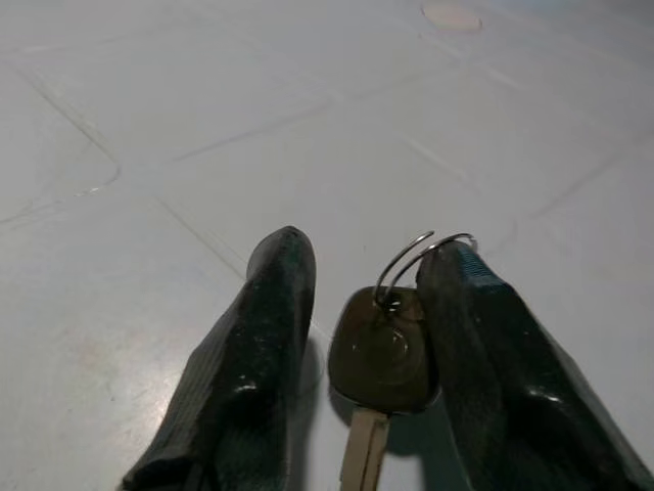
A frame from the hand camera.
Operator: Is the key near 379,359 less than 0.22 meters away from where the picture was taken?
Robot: yes
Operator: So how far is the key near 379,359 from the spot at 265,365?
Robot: ~0.043 meters
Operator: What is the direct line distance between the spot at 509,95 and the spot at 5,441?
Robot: ~0.284 meters
